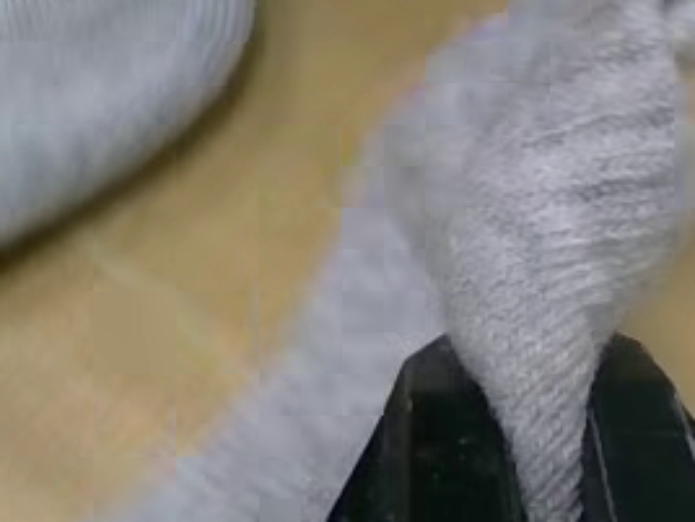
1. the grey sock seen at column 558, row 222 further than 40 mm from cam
Yes.
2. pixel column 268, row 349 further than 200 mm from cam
No.
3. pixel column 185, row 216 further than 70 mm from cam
Yes.
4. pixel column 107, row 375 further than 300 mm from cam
No.
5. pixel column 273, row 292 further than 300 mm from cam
No.
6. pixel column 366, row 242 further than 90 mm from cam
Yes.
